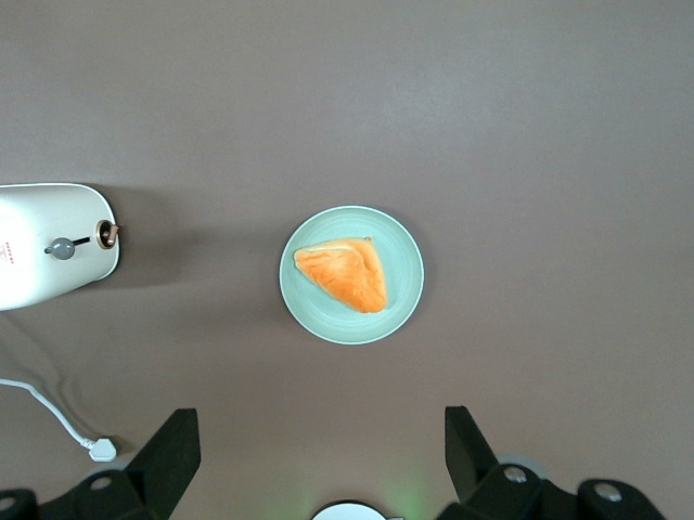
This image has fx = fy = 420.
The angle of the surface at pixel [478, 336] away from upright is 90 deg.
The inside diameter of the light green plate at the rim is 18.4 cm.
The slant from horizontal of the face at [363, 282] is 25 deg.
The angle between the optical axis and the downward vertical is 13 deg.
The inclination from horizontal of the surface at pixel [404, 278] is 10 deg.
